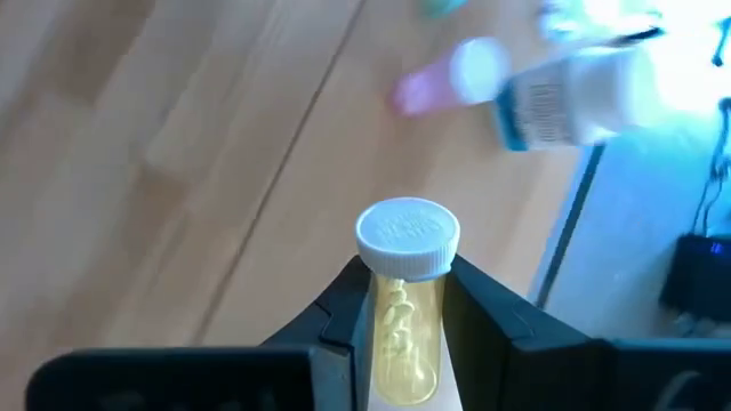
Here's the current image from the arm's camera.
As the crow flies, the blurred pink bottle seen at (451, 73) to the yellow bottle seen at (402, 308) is 10.7 cm.
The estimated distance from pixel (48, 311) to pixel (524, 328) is 33.6 cm.
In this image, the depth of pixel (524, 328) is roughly 6.3 cm.
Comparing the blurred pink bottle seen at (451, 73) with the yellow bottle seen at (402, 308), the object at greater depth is the blurred pink bottle.
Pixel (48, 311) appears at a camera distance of 26.6 cm.
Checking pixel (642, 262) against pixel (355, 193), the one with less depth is pixel (355, 193).
